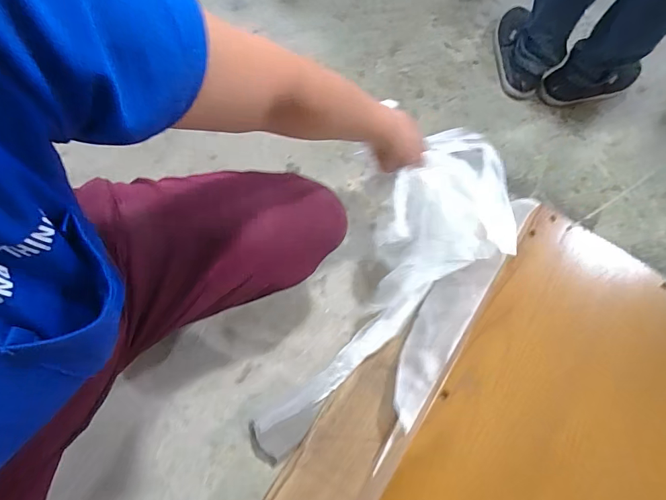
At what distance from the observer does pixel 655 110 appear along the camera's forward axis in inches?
41.13

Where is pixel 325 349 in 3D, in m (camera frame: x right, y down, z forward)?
(-0.015, 0.184, 0.749)

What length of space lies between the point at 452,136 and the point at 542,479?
0.486 metres

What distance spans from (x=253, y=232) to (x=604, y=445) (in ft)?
1.604

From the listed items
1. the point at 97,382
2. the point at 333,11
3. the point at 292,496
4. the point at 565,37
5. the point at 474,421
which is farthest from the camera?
the point at 333,11

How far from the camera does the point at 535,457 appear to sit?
0.492 m

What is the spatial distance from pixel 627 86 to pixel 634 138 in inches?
5.52

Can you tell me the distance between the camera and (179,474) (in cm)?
64.8

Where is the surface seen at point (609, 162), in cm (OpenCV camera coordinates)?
(64.0, -20.2, 97.9)

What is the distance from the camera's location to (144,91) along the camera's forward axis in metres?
0.201

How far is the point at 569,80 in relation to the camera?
0.959 m

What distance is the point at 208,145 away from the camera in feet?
2.826

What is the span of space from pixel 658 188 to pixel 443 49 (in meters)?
0.592

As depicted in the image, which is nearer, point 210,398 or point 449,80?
point 210,398

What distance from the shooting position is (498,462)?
19.23 inches

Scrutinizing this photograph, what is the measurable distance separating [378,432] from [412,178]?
0.373 m

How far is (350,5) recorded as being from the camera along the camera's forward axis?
1055mm

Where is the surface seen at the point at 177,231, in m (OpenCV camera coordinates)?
(-0.179, -0.021, 0.457)

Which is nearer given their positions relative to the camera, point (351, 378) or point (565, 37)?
point (351, 378)

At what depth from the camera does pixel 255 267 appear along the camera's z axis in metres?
0.484

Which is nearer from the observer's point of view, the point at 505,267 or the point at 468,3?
the point at 505,267

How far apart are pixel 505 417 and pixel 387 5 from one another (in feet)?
3.367

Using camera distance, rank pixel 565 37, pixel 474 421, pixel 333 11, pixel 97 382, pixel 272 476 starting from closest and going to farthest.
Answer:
pixel 97 382, pixel 474 421, pixel 272 476, pixel 565 37, pixel 333 11
